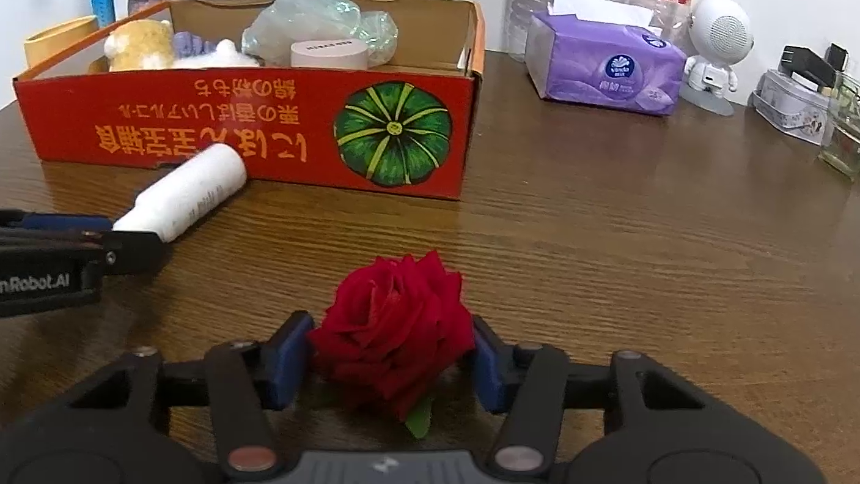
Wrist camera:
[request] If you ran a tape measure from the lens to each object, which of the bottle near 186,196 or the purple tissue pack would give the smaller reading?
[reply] the bottle
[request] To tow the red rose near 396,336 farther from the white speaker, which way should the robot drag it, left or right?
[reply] left
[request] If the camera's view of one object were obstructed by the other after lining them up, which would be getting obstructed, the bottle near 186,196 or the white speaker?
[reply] the white speaker
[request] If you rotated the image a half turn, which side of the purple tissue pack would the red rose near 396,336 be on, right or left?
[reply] right
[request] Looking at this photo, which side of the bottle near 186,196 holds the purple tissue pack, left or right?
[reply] right
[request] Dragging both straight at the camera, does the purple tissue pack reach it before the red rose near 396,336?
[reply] no
